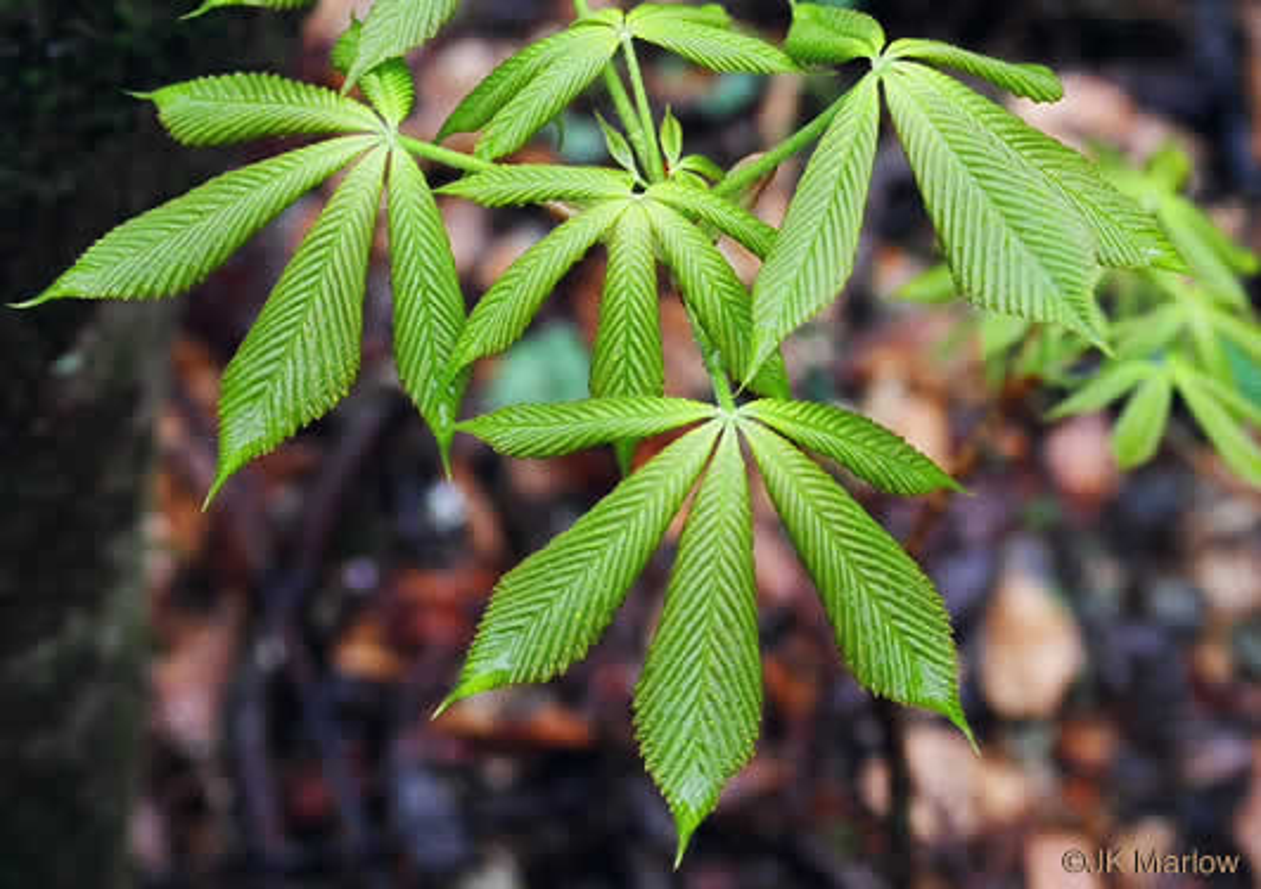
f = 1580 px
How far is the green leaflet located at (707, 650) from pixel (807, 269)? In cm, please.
~10.3 centimetres
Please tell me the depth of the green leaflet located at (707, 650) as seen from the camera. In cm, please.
~41.9 centimetres
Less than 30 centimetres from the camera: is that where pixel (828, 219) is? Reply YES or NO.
NO
